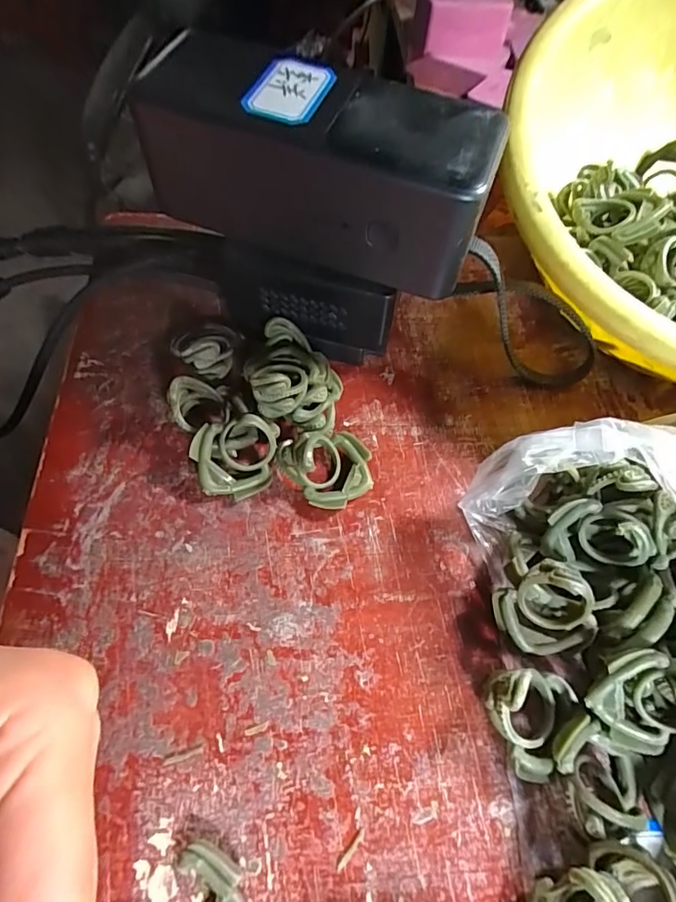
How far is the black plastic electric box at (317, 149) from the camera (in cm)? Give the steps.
Edges: (130, 107), (484, 209)
Real size ≈ 14.1 cm
Size in the image = sqrt((484 - 130)^2 + (209 - 107)^2) = 368 px
Focal length ≈ 490 px
Depth = focal length * real size / size in the image = 490 * 14.1 / 368 = 18.8 cm
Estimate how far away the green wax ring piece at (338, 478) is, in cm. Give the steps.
Edges: (279, 470), (370, 470)
Real size ≈ 3.8 cm
Size in the image = 370 - 279 = 91 px
Depth = focal length * real size / size in the image = 490 * 3.8 / 91 = 20.5 cm
